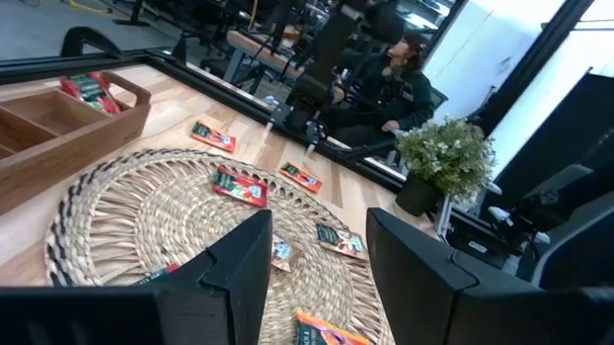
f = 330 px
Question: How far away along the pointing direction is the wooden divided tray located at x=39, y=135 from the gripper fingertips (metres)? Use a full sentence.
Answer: The gripper's remaining advance to be level with the wooden divided tray located at x=39, y=135 is 0.192 m.

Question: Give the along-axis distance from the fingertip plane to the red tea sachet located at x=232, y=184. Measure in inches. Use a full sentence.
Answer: For the fingertips to be even with the red tea sachet located at x=232, y=184, the arm must advance 12.4 in.

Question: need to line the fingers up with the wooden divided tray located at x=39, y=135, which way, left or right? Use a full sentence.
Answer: Compared with the jaws, the wooden divided tray located at x=39, y=135 is off to the left.

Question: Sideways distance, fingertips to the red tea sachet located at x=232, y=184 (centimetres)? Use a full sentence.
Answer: The left/right displacement of the red tea sachet located at x=232, y=184 relative to the tool tip is 9.2 cm left.

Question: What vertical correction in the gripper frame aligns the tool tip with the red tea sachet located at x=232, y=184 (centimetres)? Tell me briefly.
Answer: Move 11.8 cm down.

